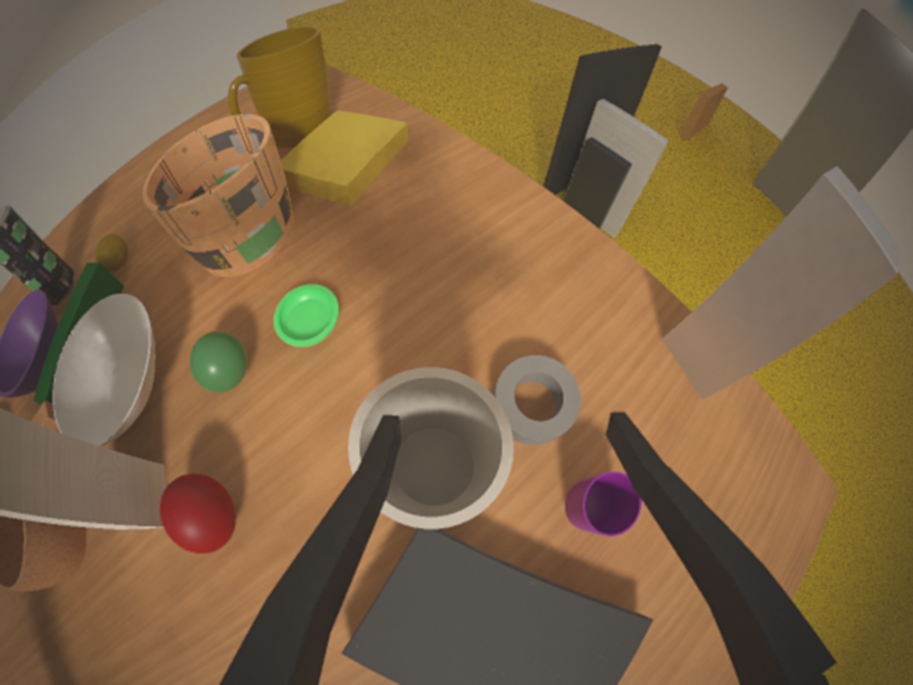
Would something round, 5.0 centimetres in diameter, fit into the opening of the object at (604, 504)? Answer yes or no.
No.
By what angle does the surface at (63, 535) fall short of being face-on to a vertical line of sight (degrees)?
80
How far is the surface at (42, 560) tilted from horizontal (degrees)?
88
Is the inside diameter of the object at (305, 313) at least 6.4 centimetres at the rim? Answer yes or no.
No.
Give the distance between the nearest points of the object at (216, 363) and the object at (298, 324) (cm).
2.6
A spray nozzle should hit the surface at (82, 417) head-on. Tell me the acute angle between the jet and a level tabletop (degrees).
40
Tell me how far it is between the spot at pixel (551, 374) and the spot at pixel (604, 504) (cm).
9.3
